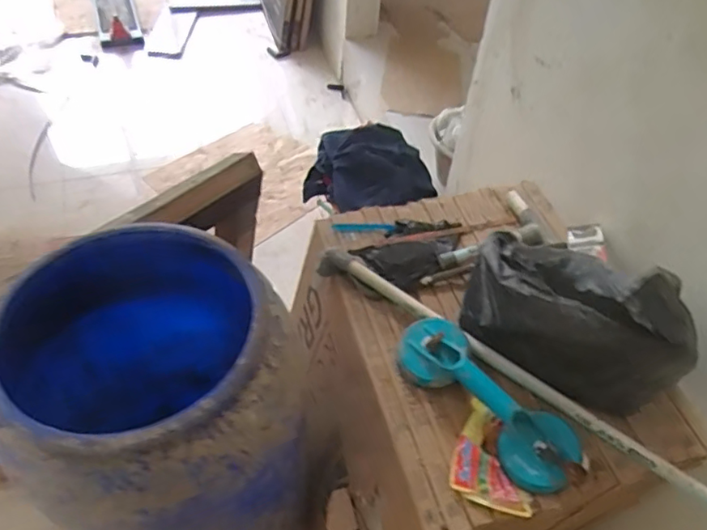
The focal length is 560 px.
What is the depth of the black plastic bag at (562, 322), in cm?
77.5
